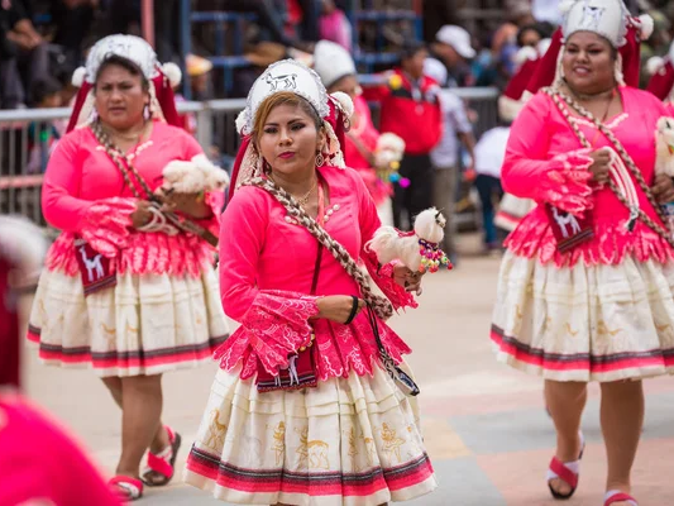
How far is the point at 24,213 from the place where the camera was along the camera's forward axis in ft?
59.0

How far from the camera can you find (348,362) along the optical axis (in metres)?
6.97

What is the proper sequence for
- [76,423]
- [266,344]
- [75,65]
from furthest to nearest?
1. [75,65]
2. [76,423]
3. [266,344]

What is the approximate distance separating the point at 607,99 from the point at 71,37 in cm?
1207

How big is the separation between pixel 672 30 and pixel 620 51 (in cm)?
1593

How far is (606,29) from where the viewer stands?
354 inches

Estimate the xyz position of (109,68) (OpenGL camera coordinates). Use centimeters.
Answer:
(-92, 74, -946)

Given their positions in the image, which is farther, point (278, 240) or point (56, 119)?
point (56, 119)

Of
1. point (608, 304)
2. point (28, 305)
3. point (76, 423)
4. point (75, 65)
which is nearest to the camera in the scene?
point (608, 304)

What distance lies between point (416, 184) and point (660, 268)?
1254 centimetres

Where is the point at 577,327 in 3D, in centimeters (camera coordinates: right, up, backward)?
(89, -27, -867)

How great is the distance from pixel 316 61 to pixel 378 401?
27.7ft

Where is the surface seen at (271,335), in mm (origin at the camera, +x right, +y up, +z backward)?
(-192, -242, -6844)

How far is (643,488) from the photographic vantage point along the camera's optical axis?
9578 mm

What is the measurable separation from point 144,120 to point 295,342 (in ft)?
9.88

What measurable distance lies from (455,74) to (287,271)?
18.7 meters

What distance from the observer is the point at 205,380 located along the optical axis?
44.6 ft

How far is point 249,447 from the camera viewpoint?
22.9ft

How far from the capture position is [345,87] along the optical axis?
14.8m

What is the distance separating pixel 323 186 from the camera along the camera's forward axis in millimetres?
7337

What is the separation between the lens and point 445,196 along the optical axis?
2188cm

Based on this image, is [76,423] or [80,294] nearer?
[80,294]

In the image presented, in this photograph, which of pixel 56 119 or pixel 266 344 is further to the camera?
pixel 56 119
